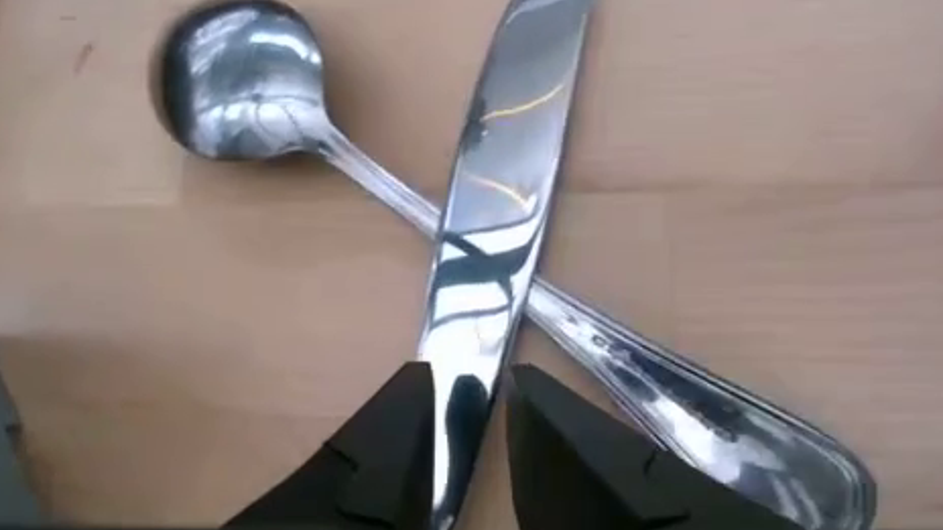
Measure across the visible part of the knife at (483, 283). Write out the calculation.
Physical size ≈ 1.9 cm
Edge pixels: (432, 271), (527, 295)
Apparent size = √((527 - 432)² + (295 - 271)²) = 98 px
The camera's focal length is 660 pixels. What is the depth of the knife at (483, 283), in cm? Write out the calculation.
Depth = focal length × physical size / apparent size = 660 × 1.9 / 98 = 12.8 cm
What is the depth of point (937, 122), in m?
0.117
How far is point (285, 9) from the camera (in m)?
0.152
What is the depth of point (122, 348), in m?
0.153
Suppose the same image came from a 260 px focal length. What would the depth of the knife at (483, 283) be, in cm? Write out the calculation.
Depth = focal length × physical size / apparent size = 260 × 1.9 / 98 = 5.0 cm
